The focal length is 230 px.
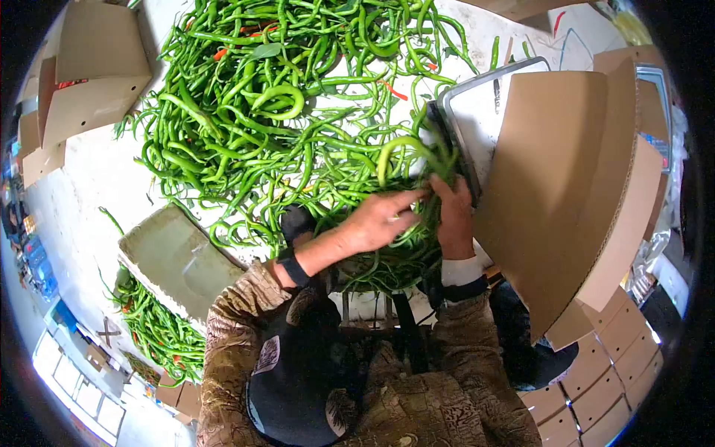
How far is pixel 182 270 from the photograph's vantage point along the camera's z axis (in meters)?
0.424

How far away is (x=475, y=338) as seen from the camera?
10.39 inches

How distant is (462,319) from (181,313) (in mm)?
528

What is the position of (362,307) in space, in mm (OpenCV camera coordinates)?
(39, 296, 660)

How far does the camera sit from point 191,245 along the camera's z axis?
482 millimetres

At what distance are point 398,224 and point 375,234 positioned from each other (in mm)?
37

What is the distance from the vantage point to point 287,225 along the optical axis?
0.529 m

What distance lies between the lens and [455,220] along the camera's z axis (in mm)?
304

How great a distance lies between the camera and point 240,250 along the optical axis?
1.858ft

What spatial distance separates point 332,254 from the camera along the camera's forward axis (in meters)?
0.312

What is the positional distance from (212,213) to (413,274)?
0.552 meters

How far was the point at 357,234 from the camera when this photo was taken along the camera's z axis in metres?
0.314

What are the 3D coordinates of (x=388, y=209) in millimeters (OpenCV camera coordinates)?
(55, -2, 319)

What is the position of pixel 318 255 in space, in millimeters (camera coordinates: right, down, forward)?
(-43, 62, 312)

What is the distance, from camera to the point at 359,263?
2.024 feet
